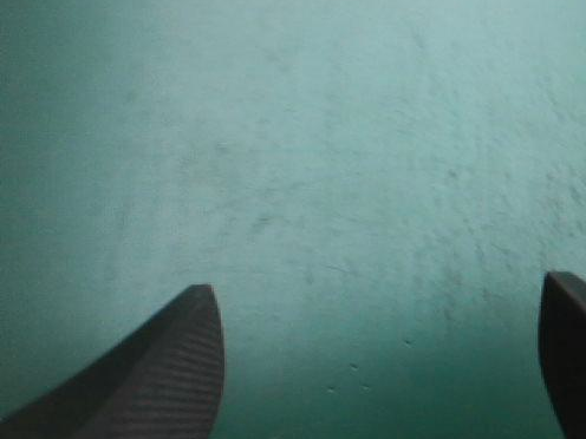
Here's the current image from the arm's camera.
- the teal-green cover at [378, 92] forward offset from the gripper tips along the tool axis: 222 millimeters.
